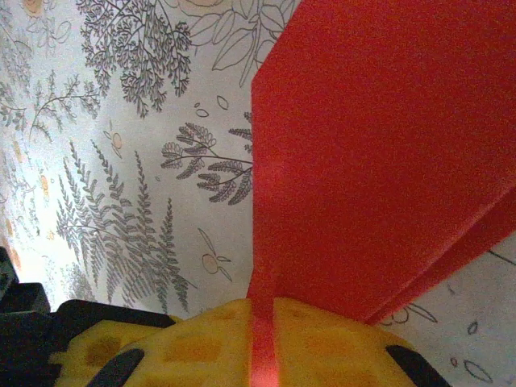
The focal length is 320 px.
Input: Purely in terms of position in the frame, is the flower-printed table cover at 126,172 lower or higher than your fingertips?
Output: Higher
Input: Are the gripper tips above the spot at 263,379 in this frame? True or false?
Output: True
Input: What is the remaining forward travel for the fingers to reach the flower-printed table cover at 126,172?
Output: 66 millimetres
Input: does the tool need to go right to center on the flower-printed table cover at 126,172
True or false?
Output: False
